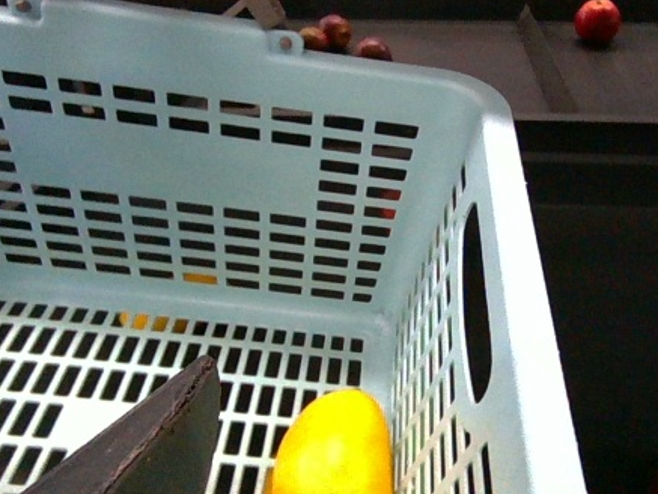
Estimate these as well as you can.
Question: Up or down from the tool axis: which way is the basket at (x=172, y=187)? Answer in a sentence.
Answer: In the gripper's frame, the vertical direction toward the basket at (x=172, y=187) is down.

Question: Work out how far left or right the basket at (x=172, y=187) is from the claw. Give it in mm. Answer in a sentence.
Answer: The horizontal offset in the image from the tool tip to the basket at (x=172, y=187) is 158 mm left.

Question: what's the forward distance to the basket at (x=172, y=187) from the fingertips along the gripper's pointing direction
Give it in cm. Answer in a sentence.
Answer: The remaining forward travel before the fingers are even with the basket at (x=172, y=187) is 26.0 cm.

